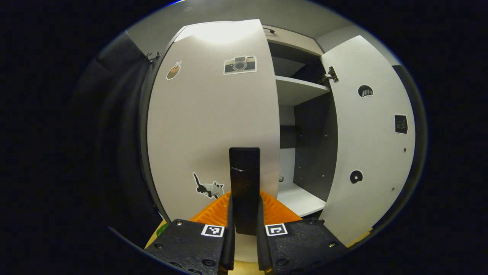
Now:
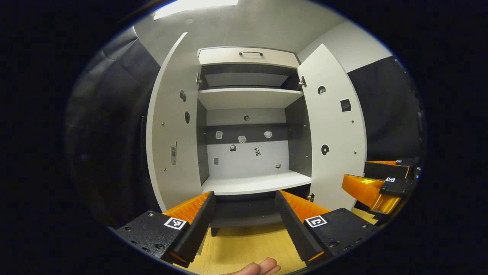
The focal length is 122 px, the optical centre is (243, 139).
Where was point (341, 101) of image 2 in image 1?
[396, 117]
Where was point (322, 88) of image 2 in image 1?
[367, 89]
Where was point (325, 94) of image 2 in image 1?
[370, 98]
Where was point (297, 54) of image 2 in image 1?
[316, 39]
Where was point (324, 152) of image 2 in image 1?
[353, 180]
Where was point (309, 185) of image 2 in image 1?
[320, 212]
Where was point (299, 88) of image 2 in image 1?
[324, 82]
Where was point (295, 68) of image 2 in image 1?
[318, 56]
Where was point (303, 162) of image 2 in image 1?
[316, 180]
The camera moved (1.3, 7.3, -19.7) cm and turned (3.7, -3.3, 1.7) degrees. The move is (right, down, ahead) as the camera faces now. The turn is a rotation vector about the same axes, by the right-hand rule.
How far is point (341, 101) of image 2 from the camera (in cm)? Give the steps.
Match in image 1: (396, 117)
Lens distortion: too large to triangulate
Estimated depth ≈ 26.5 cm
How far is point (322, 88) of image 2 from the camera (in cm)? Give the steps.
Match in image 1: (367, 89)
Lens distortion: too large to triangulate
Estimated depth ≈ 33.8 cm
